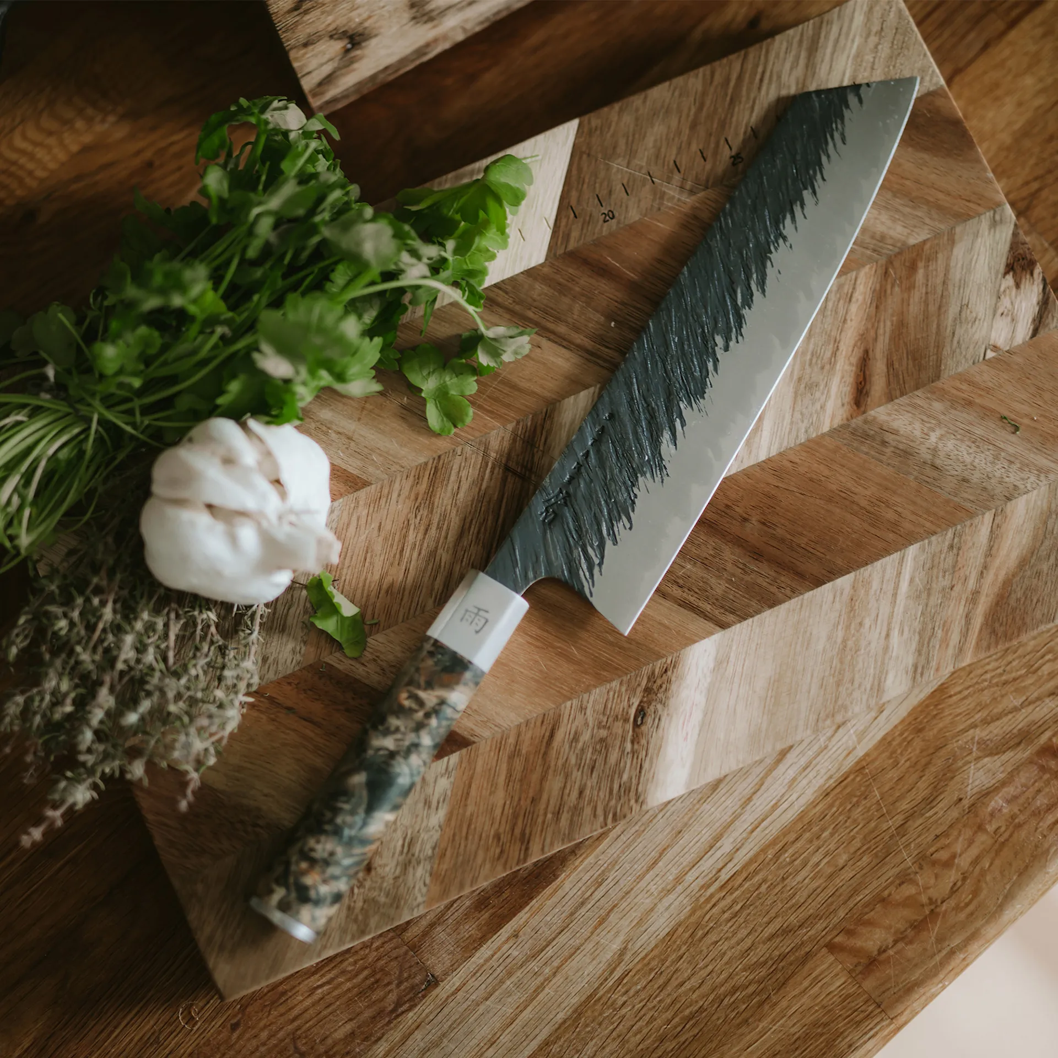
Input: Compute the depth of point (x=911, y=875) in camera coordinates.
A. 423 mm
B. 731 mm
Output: A
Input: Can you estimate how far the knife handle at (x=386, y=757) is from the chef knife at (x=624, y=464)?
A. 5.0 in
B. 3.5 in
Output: A
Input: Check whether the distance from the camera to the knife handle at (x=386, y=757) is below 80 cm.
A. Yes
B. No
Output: A
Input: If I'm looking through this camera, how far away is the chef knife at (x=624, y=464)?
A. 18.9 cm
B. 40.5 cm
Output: B
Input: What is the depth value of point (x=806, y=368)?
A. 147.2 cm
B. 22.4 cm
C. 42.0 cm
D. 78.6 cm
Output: C
